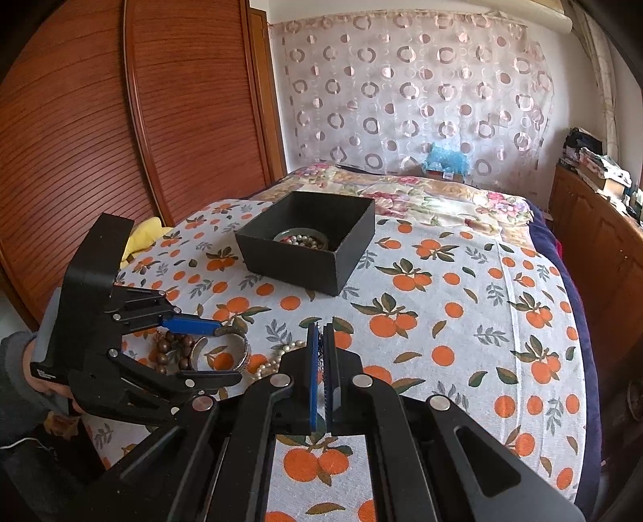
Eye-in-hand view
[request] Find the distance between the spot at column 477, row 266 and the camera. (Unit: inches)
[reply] 10.4 inches
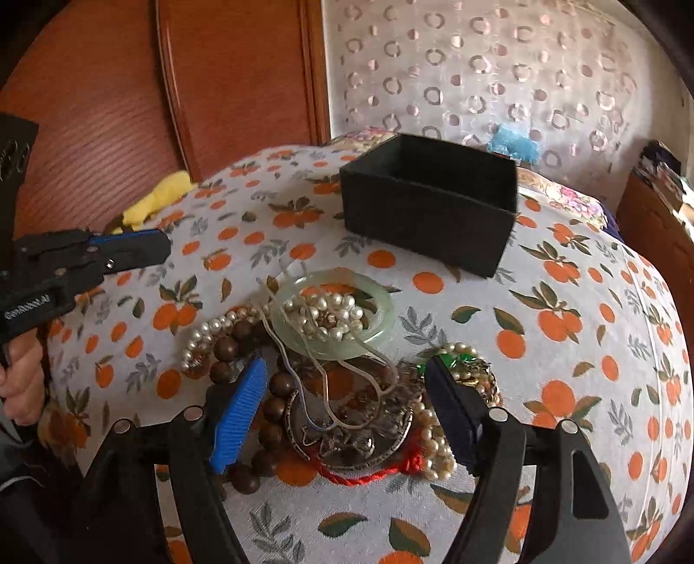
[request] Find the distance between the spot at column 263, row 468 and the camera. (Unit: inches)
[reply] 3.8 inches
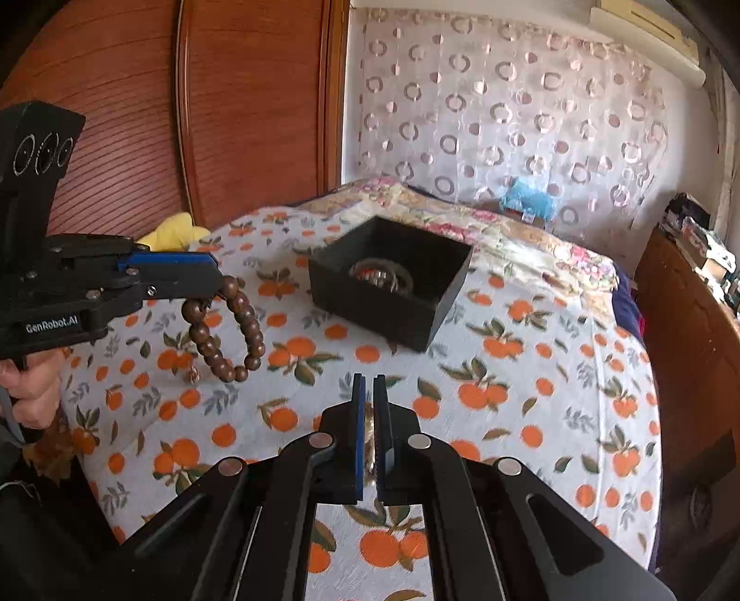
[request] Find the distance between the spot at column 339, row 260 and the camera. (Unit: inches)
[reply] 12.0 inches
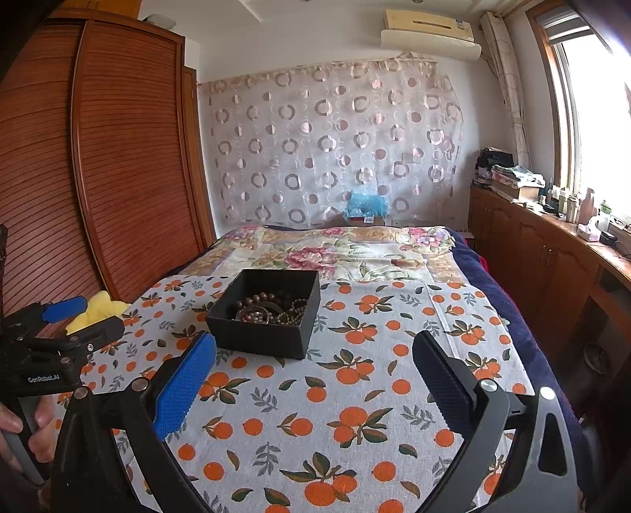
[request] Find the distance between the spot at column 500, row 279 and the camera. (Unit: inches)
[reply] 53.6 inches
